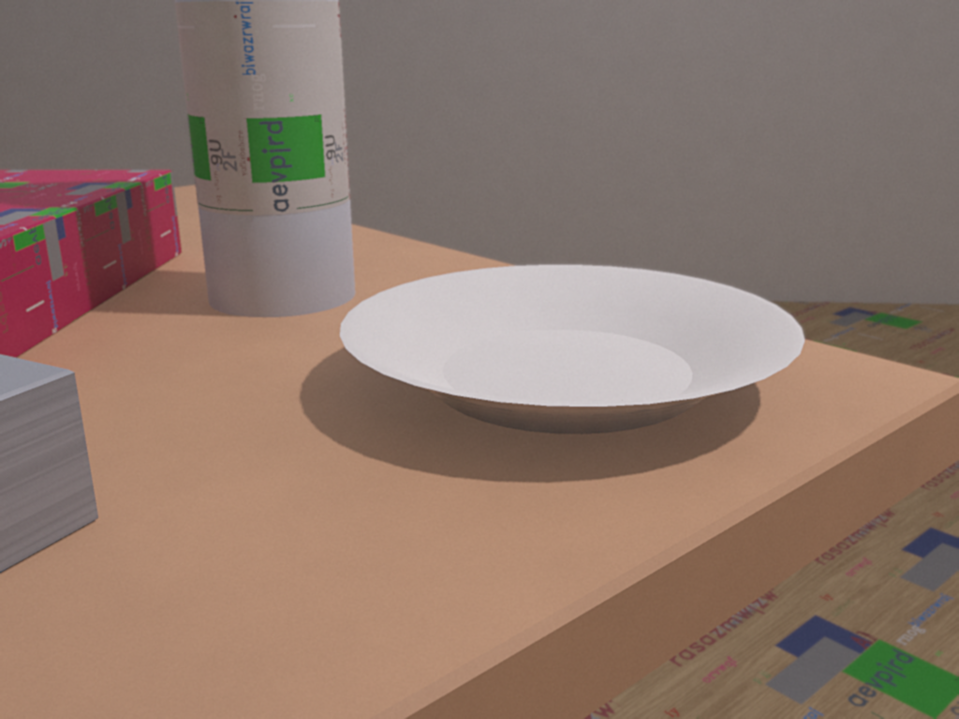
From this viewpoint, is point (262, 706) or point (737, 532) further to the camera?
point (737, 532)

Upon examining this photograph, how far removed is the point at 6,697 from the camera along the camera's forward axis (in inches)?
6.38

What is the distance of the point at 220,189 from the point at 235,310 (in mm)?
47

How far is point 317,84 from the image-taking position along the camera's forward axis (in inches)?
13.78

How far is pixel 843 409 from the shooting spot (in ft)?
0.907

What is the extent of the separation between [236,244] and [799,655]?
48.67 inches

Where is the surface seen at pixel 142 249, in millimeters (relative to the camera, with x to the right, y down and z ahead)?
(-151, -49, 425)

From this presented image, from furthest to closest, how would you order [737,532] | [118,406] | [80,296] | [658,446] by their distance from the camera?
[80,296]
[118,406]
[658,446]
[737,532]

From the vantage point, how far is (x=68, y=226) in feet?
1.180

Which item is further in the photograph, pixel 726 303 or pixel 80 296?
pixel 80 296

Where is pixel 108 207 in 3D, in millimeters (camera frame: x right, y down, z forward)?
(-153, -63, 391)

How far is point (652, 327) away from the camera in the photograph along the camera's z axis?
32.8cm

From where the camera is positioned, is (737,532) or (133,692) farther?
(737,532)

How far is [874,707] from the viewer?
126.0 centimetres

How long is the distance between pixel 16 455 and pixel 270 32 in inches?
7.64

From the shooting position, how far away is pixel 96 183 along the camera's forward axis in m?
0.421

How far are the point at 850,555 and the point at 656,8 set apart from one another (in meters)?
1.810

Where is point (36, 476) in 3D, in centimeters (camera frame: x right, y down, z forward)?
(-9.4, 2.5, 20.2)

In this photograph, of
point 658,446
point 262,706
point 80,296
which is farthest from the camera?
point 80,296

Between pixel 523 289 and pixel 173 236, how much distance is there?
201 mm

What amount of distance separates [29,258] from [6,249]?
15mm

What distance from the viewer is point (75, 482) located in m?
0.212

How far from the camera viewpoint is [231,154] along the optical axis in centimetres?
34.8
